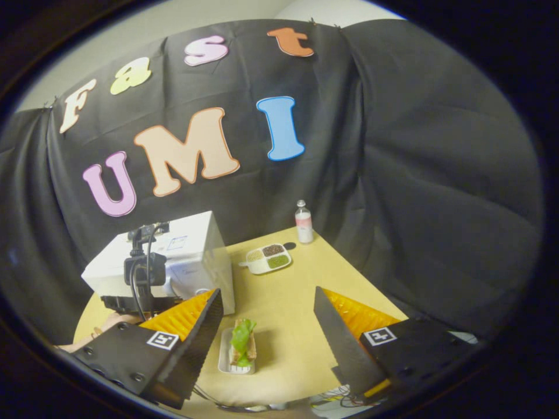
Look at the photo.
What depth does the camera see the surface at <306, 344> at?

32.1 cm

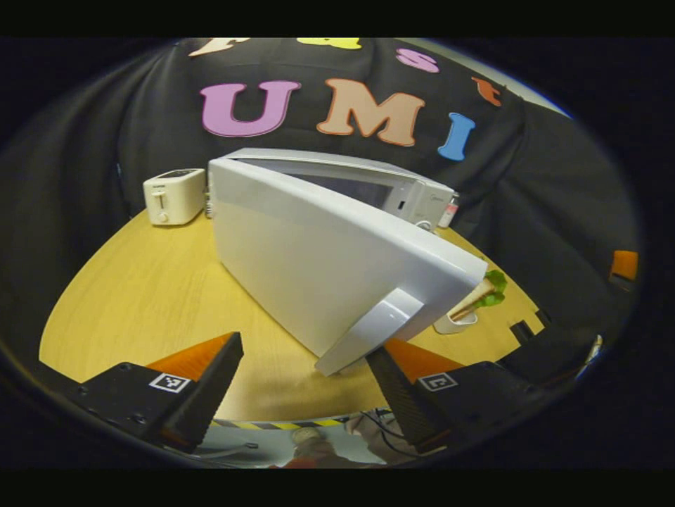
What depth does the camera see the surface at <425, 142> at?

70.4 cm

